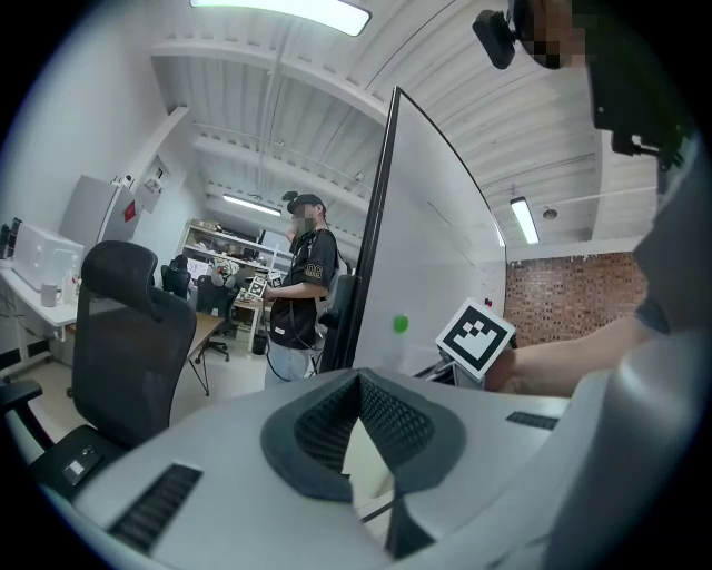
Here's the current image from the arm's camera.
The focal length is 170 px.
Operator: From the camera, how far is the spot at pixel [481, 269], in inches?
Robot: 22.7 in.
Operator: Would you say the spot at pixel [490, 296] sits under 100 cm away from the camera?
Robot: Yep.
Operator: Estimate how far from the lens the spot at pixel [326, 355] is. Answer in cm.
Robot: 22.0 cm.
